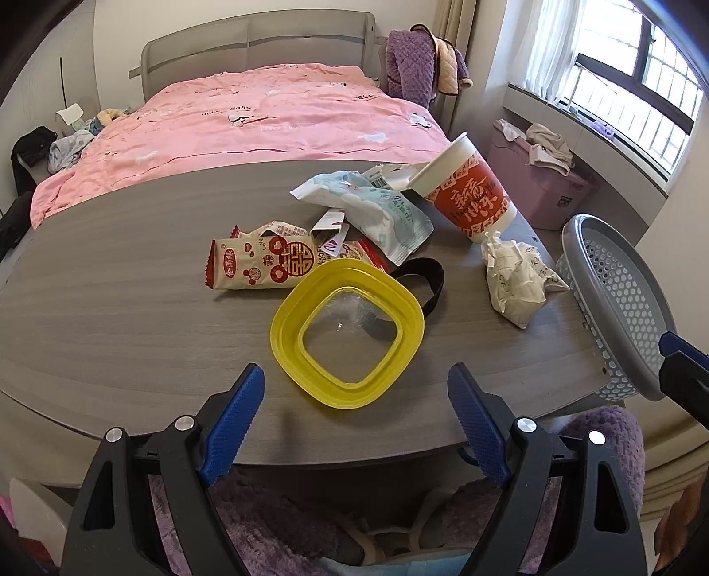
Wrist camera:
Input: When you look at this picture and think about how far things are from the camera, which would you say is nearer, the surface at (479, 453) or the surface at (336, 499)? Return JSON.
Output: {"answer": "surface at (479, 453)"}
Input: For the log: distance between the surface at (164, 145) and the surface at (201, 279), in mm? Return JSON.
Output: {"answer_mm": 647}
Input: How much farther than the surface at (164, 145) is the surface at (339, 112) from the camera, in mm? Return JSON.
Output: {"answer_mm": 170}
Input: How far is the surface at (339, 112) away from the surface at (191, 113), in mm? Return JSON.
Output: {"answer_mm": 641}
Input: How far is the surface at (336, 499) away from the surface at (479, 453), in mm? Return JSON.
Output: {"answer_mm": 647}
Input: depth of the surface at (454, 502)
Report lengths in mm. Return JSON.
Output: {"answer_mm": 382}
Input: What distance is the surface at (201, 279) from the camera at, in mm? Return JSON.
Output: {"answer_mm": 178}
